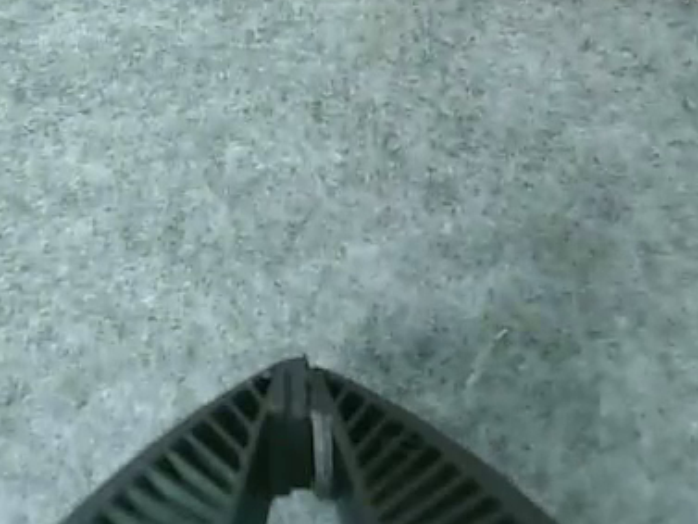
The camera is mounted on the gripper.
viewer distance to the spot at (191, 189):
7.8in
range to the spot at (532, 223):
7.7in
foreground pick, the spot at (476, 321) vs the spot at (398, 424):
the spot at (398, 424)
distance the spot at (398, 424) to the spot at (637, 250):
4.0in
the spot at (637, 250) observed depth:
7.6in
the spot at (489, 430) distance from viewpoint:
6.9in
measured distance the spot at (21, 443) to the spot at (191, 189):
2.6in
